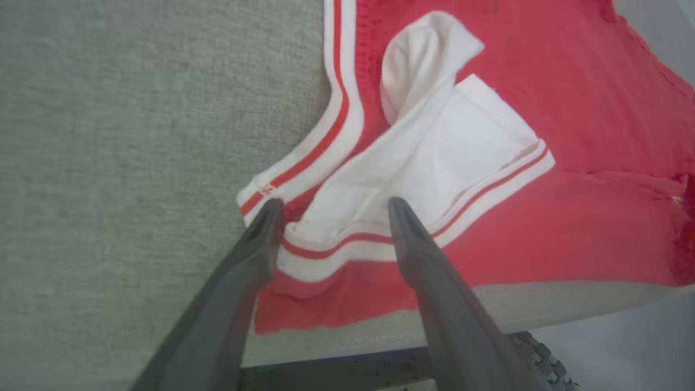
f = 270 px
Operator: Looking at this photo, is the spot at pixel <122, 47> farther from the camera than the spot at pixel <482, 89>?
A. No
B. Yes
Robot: A
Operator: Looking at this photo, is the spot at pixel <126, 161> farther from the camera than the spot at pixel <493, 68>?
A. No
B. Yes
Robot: A
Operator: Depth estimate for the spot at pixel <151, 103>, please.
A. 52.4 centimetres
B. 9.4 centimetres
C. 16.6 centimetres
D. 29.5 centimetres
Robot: B
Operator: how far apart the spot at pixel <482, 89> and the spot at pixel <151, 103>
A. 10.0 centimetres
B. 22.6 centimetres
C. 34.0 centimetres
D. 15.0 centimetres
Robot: D
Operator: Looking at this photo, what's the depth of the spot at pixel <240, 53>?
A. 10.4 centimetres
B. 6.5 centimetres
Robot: A
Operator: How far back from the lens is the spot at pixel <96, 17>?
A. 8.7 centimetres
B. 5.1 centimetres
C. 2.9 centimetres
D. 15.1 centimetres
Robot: A
